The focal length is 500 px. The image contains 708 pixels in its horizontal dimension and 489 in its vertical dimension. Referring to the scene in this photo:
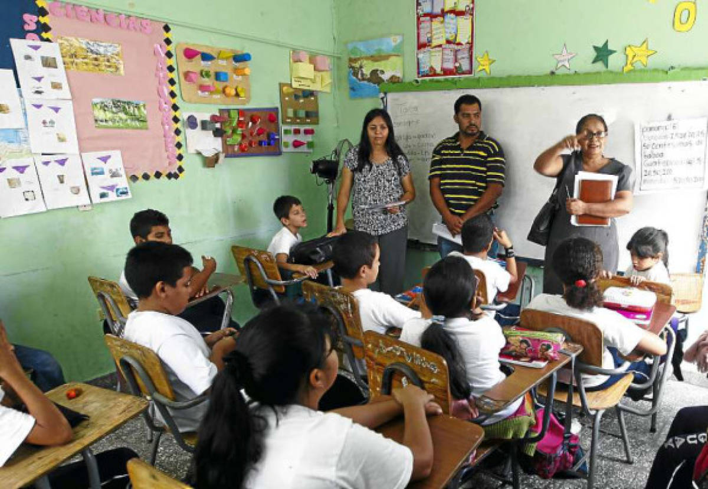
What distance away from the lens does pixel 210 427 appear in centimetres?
98

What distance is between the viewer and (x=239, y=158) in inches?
152

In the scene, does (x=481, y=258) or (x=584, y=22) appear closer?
(x=481, y=258)

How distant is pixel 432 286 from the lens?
1.67 meters

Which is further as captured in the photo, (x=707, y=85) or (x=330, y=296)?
(x=707, y=85)

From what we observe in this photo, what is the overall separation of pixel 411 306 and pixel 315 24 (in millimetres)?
2952

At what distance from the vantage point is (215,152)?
11.9ft

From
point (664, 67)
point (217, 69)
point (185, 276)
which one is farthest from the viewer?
point (217, 69)

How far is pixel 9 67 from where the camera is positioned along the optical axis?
2611 mm

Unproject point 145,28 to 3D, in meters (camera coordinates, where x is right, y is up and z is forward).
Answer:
(-1.33, 1.38, 3.17)

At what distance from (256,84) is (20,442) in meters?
3.22

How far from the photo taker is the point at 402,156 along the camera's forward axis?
370cm

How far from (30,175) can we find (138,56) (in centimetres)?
102

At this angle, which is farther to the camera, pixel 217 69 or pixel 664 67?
pixel 217 69

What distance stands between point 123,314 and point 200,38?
2101mm

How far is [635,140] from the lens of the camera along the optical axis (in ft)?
9.99

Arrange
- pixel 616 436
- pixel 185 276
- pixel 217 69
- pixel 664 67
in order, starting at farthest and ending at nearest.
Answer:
pixel 217 69, pixel 664 67, pixel 616 436, pixel 185 276

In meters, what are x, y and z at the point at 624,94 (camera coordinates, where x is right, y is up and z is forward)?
(1.66, 0.92, 3.04)

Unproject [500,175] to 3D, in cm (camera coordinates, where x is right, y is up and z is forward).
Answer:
(101, 47, 342)

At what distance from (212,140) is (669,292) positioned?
300 cm

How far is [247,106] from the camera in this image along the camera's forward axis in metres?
3.85

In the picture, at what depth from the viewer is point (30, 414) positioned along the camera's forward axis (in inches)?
48.7

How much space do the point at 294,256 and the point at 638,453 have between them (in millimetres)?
2187
